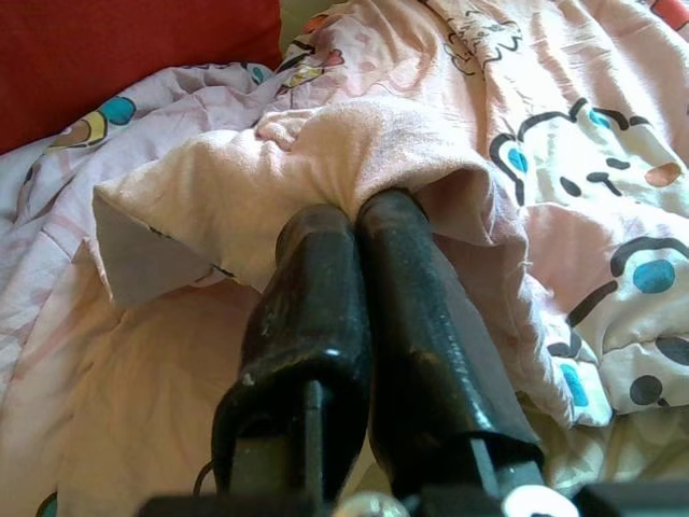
[request] Point column 504, row 21 or point column 40, row 117, farther from camera?
[reply] Point column 504, row 21.
[request] I'm wondering how far point column 504, row 21 is from point column 544, row 36. A rough figure will do.
[reply] Around 58 mm.
[request] From the camera, how far is point column 614, row 475? A rough figure will do.
[reply] Around 284 mm.
[request] Based on this photo, what's the distance between point column 593, row 255 and point column 557, row 150? A rough figure will do.
[reply] Around 171 mm.
[request] From this vantage point, how far off is point column 557, row 150? A rough figure will do.
[reply] Around 444 mm.
[request] From this vantage point, how far off is point column 549, row 131? A rough figure will do.
[reply] Around 457 mm.
